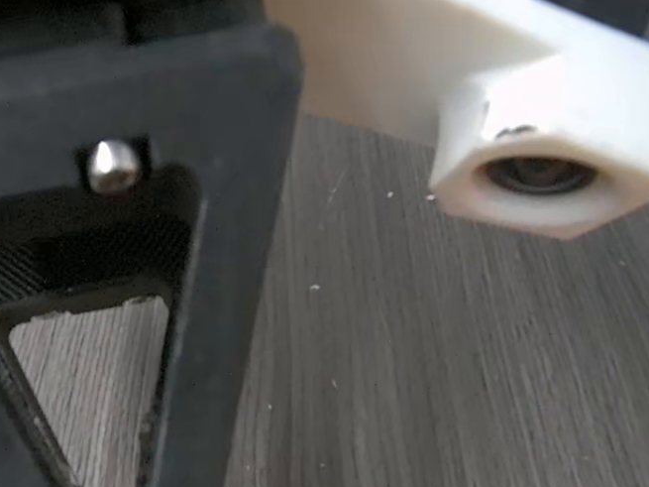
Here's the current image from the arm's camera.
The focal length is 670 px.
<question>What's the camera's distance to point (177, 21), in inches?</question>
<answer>3.3 inches</answer>
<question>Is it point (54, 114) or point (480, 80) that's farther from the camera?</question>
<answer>Point (480, 80)</answer>
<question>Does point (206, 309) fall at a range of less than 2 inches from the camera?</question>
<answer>Nope</answer>
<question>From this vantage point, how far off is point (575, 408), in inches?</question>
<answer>8.7 inches</answer>
